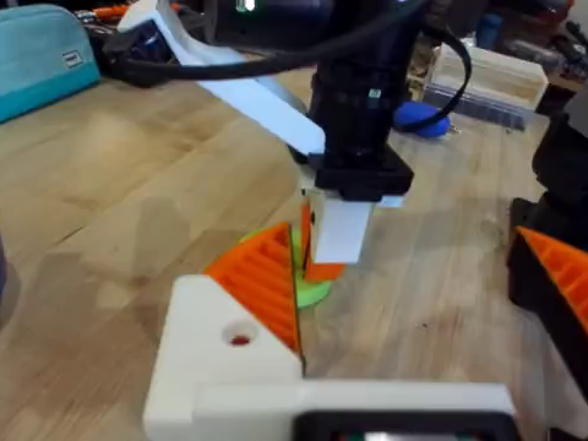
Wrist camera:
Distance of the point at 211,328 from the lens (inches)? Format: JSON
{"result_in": 3.5}

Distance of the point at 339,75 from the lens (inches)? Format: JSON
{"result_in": 10.3}

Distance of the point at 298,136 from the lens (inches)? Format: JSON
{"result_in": 10.3}

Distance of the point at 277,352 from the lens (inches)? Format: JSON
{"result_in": 3.3}

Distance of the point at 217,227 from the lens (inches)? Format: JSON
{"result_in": 17.1}

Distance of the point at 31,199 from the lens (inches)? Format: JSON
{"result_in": 16.7}

